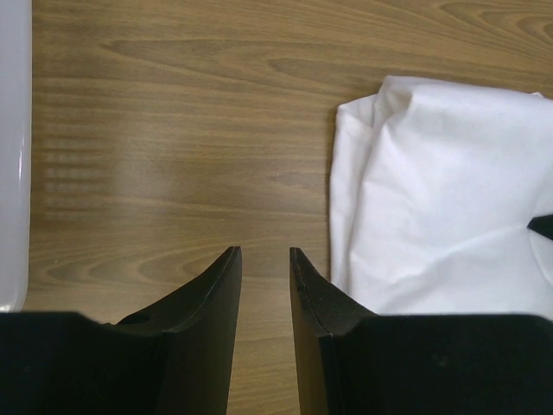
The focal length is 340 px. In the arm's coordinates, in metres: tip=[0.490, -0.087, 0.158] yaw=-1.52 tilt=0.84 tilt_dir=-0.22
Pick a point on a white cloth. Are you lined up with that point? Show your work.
White cloth: pixel (442, 177)
Where the gripper would land if it went straight down: (224, 223)
Offset right in the picture ≈ 0.189 m
Offset up in the picture ≈ 0.037 m
Picture right, in the arm's axes = (cos(yaw), sin(yaw)) = (cos(-1.52), sin(-1.52)) = (0.051, -0.999)
Picture up, in the arm's axes = (-sin(yaw), cos(yaw)) = (0.999, 0.051)
Move = offset right · picture right + offset up · picture up = 0.189 · (0.051, -0.999) + 0.037 · (0.999, 0.051) = (0.047, -0.187) m
Goal = tip + move = (0.490, -0.087) + (0.047, -0.187) = (0.537, -0.274) m
Distance to move = √(0.047² + (-0.187)²) = 0.193 m
Lined up (within 0.02 m)? 0.193 ≥ 0.02, so no
